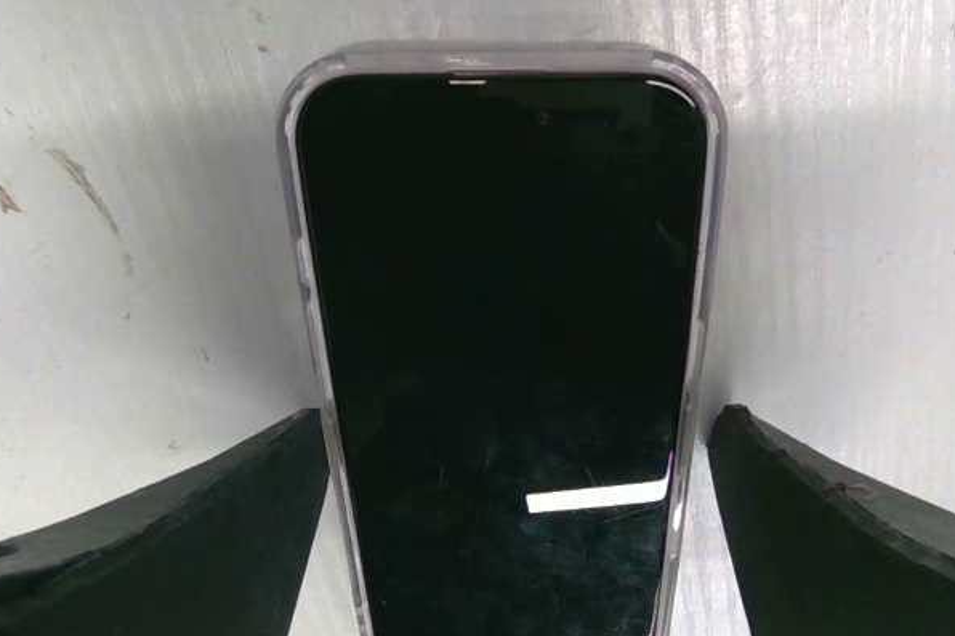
The horizontal offset in the image from the tool tip to the phone case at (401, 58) is 0.8 inches left.
The depth of the phone case is 4.7 inches.
